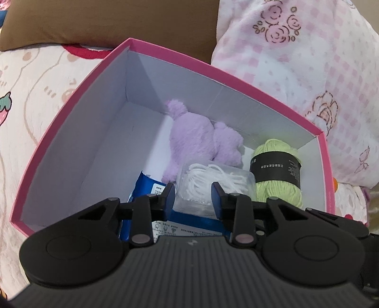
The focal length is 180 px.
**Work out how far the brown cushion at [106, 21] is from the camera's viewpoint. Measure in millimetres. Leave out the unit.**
237

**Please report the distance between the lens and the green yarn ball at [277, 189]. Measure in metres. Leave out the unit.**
0.187

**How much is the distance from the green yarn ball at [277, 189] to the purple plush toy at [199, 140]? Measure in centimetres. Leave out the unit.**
11.2

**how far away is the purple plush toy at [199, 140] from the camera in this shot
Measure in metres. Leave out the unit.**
0.215

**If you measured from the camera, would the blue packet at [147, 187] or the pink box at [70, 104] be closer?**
pink box

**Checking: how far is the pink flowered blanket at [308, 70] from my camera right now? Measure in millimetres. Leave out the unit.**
211

